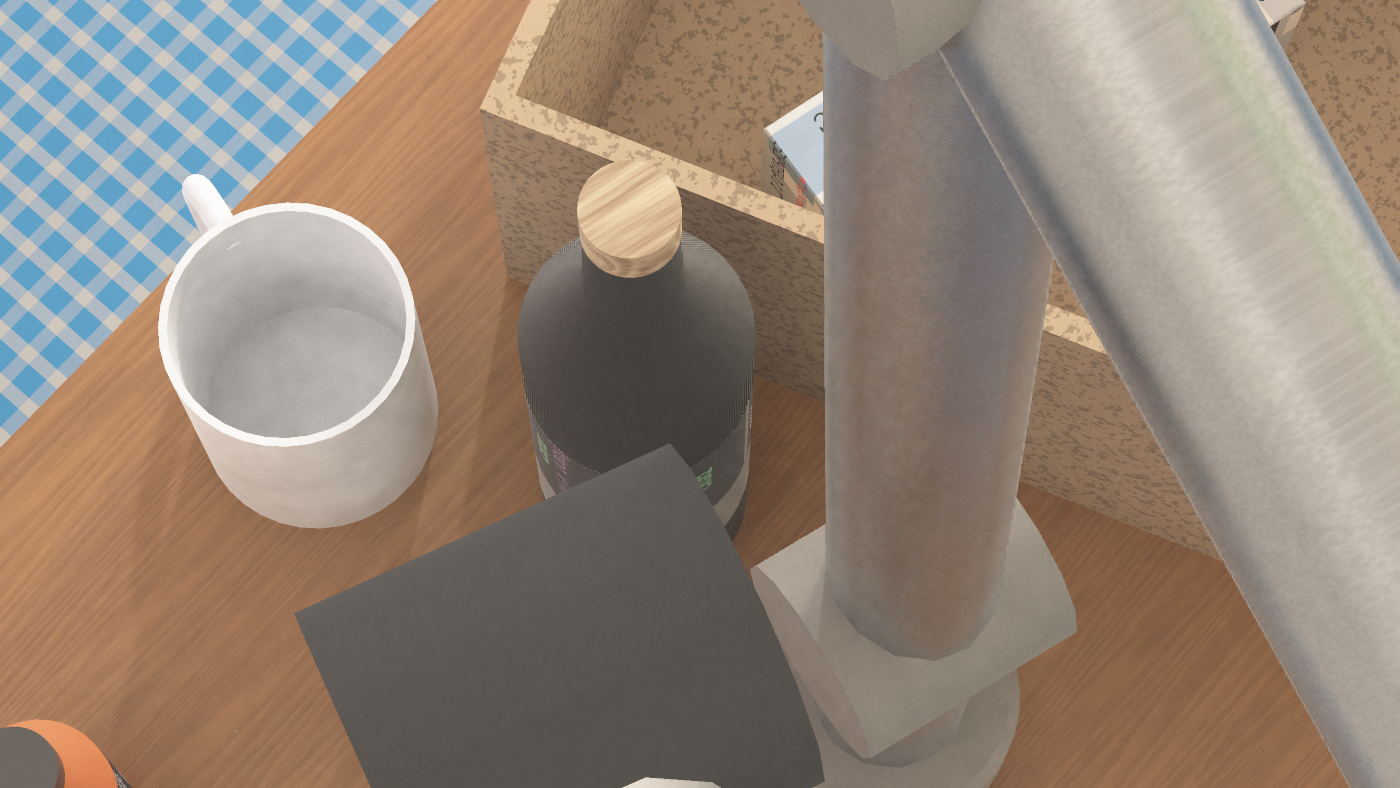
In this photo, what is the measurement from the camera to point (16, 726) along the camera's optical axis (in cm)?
113.5

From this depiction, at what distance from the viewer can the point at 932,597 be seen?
97.8 cm

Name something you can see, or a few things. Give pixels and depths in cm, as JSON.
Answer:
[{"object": "mug", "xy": [298, 359], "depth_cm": 127.1}]

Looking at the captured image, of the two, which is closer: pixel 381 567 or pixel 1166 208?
pixel 1166 208

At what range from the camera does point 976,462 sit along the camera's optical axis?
876 mm

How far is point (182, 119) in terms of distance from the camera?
2.240 m

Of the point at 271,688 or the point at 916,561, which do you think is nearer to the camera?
the point at 916,561

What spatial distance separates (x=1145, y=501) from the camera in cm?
122.3

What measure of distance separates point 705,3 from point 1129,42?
733 millimetres

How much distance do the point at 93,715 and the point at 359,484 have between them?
131 millimetres

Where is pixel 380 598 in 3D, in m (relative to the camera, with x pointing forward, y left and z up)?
(0.674, 0.063, -0.041)

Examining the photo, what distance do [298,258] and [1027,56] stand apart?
0.660 m

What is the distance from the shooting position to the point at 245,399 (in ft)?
4.156

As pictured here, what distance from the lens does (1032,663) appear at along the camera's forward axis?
124.2cm

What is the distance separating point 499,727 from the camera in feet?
2.145

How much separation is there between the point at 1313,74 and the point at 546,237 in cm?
31.1

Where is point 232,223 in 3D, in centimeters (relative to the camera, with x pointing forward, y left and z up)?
(117.7, 16.2, 5.9)

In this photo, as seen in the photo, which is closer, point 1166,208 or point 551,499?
point 1166,208
